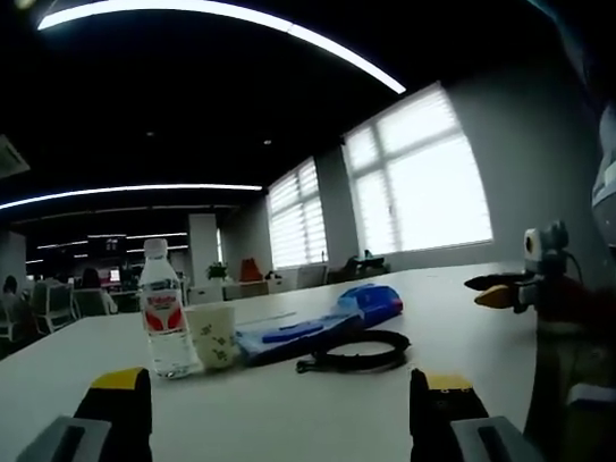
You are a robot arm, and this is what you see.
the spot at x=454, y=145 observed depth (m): 2.073
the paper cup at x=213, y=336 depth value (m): 0.265
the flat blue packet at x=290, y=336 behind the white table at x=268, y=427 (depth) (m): 0.203
